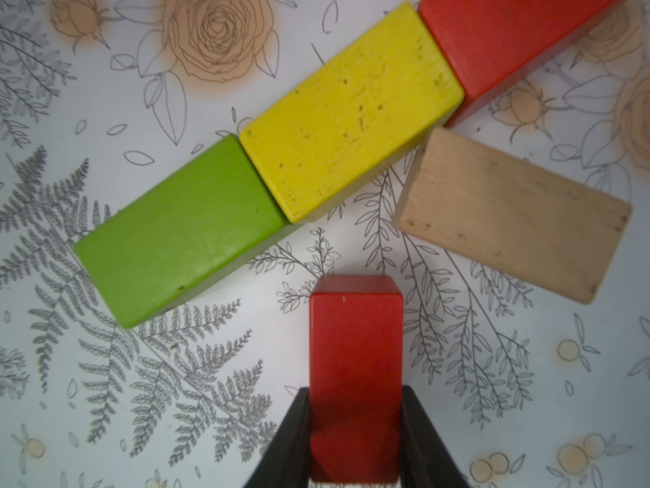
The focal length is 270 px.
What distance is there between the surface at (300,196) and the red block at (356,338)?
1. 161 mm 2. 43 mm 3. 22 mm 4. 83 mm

2

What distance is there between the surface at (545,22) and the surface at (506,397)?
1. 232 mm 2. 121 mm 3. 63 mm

2

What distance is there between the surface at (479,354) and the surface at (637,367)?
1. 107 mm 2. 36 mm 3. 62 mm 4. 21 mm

3

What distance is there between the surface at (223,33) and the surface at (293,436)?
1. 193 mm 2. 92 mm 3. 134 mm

3

